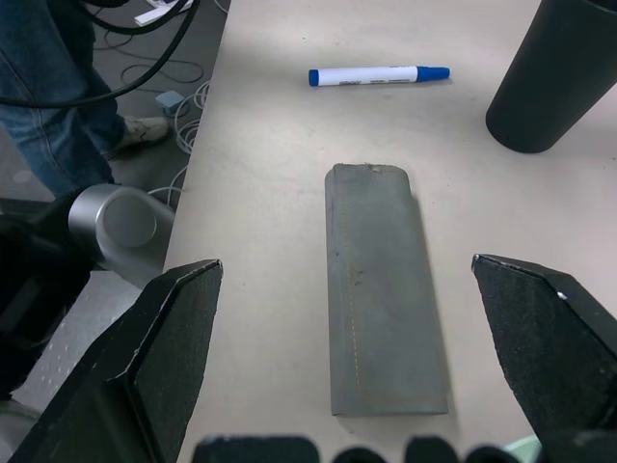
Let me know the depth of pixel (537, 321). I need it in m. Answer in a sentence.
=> Pixel (537, 321) is at a depth of 0.076 m.
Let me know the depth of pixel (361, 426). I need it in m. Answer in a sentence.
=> Pixel (361, 426) is at a depth of 0.191 m.
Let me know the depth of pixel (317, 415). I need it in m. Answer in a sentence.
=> Pixel (317, 415) is at a depth of 0.193 m.
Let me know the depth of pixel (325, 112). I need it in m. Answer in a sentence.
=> Pixel (325, 112) is at a depth of 0.301 m.
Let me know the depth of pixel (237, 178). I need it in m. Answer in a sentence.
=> Pixel (237, 178) is at a depth of 0.266 m.
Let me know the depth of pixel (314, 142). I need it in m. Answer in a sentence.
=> Pixel (314, 142) is at a depth of 0.286 m.
